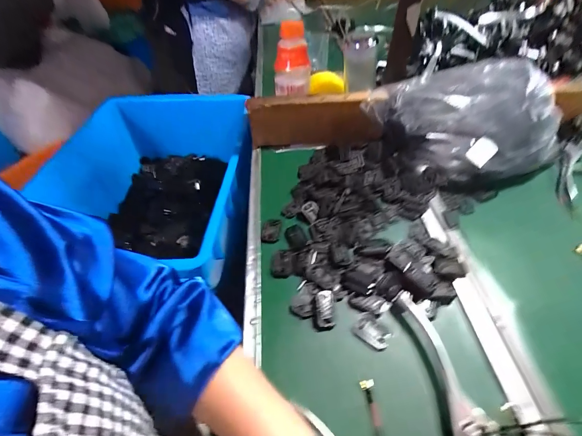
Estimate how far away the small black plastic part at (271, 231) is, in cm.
44.6
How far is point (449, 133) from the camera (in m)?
0.457
